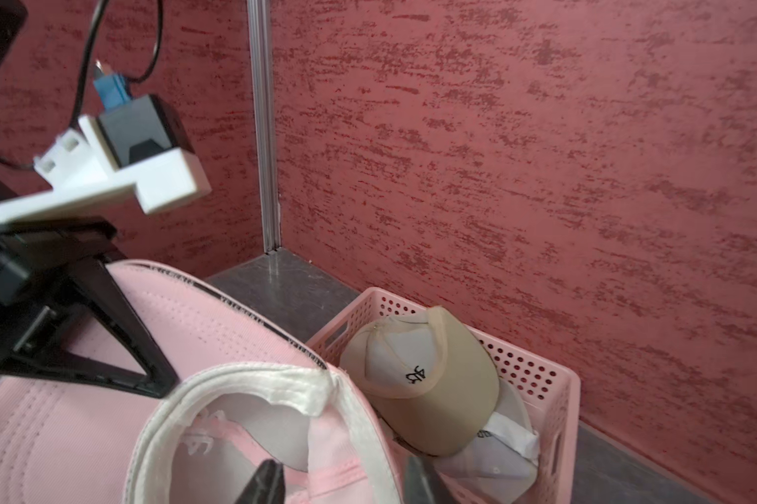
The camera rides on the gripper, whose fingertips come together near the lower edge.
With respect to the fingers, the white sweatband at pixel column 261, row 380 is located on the left.
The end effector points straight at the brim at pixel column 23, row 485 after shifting 173mm left and 83mm down.
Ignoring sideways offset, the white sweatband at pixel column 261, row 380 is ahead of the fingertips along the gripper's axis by 83mm.
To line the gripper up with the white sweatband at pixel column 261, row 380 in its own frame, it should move 46mm left and 39mm down.
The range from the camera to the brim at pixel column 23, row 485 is 181mm.
